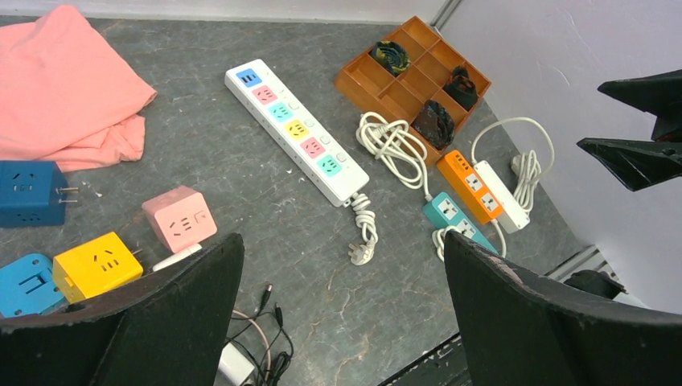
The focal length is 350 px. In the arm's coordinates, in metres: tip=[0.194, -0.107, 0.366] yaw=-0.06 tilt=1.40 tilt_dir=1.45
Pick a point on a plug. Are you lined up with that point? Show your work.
Plug: pixel (34, 185)
Going straight down, the gripper lands at: (243, 337)
Error right in the image ≈ -0.250 m
Error up in the image ≈ 0.138 m
Image right, in the arm's axes = (cos(yaw), sin(yaw)) = (cos(-0.06), sin(-0.06)) = (0.998, -0.060)
Image up, in the arm's axes = (-sin(yaw), cos(yaw)) = (0.060, 0.998)
Move = error right · image right + error up · image up = -0.250 · (0.998, -0.060) + 0.138 · (0.060, 0.998) = (-0.241, 0.153) m
Goal = tip + move = (0.194, -0.107) + (-0.241, 0.153) = (-0.047, 0.046) m
Distance to move = √((-0.241)² + 0.153²) = 0.285 m
Lined up (within 0.02 m)? 0.285 ≥ 0.02, so no
